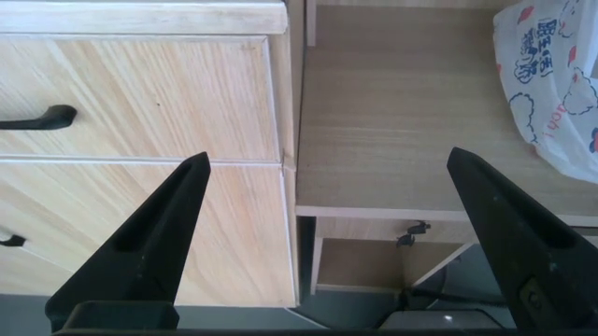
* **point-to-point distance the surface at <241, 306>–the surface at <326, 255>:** 0.29 m
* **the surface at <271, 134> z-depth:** 0.25 m
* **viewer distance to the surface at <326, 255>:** 0.95 m
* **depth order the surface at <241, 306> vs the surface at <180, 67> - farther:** the surface at <241, 306>
